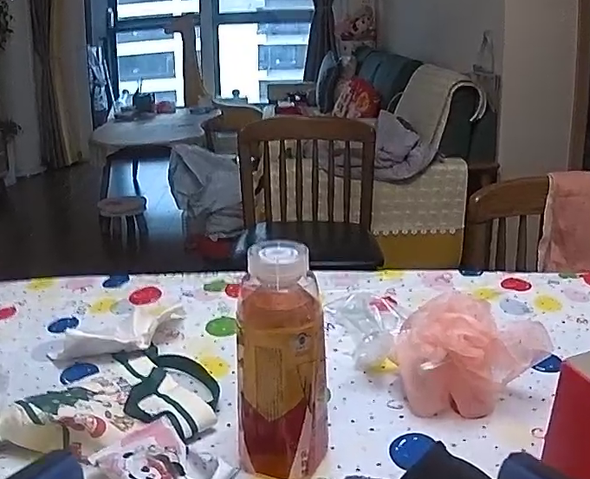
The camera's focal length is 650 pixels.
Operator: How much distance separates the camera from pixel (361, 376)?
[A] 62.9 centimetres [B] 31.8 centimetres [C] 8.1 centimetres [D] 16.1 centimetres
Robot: [A]
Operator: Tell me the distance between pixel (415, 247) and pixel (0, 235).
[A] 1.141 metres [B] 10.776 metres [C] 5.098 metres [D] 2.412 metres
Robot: [D]
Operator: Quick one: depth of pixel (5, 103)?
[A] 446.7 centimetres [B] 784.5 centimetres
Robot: [A]
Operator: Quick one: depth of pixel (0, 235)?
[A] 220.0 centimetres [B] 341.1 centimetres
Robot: [B]
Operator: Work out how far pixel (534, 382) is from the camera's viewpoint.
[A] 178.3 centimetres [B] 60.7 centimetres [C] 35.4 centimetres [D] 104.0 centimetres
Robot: [B]
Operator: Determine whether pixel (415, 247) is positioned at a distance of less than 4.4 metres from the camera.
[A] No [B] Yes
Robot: [B]
